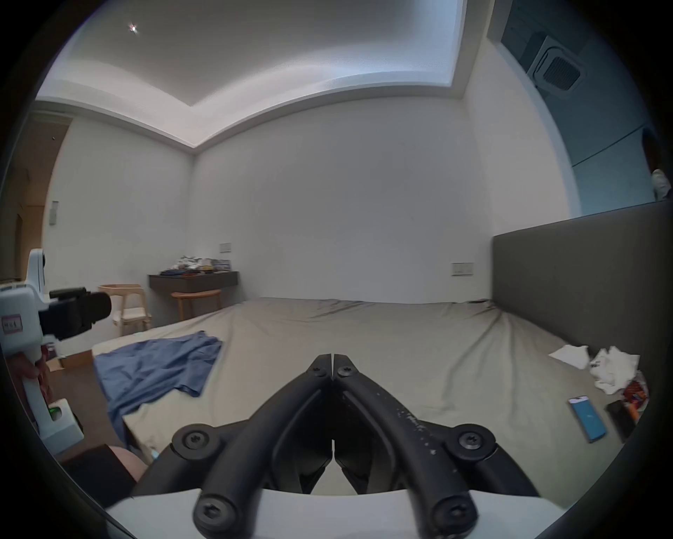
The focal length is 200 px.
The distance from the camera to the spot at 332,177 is 1.52 meters.
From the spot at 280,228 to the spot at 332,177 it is 0.63 meters.
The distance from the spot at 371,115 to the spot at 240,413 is 2.04 meters.
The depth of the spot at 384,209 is 1.43 meters.
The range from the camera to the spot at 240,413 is 0.36 meters.
